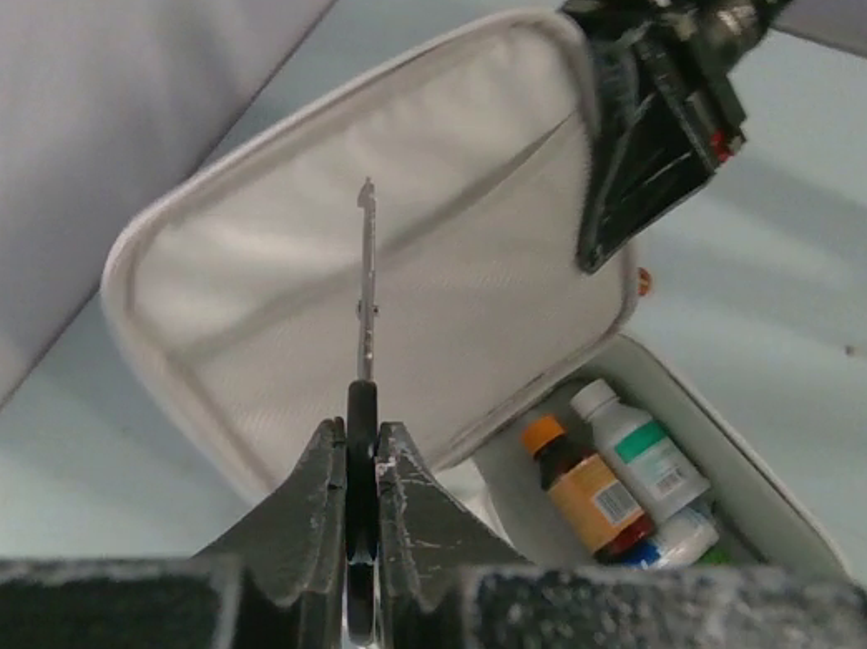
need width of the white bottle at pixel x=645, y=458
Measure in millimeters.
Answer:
Around 42 mm across.
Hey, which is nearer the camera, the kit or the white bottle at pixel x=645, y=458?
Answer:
Should be the kit.
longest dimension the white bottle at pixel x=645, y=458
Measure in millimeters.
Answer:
Around 98 mm, longest side.
